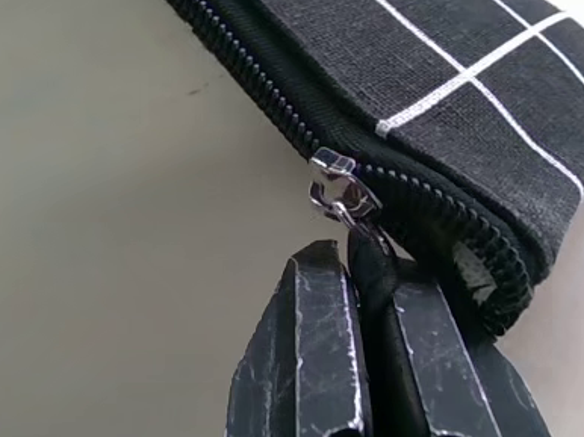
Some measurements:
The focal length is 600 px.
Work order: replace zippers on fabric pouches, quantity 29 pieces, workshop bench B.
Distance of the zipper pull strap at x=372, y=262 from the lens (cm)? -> 8.3
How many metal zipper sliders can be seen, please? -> There is one metal zipper slider.
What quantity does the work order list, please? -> The work order lists 29 pieces.
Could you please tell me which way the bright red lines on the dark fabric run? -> The lines on the fabric are white rather than red, and they cross each other.
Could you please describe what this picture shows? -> A dark gripper with two worn fingers is holding the pull of a zipper on a dark fabric item with white lines, which rests on a plain, light surface.
